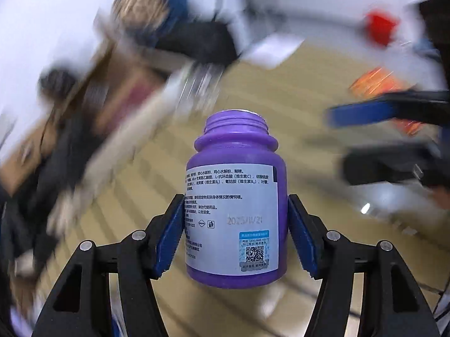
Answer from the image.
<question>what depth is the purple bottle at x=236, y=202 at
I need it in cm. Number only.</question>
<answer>8.5</answer>
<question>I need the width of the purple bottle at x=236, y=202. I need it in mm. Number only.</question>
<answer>53</answer>
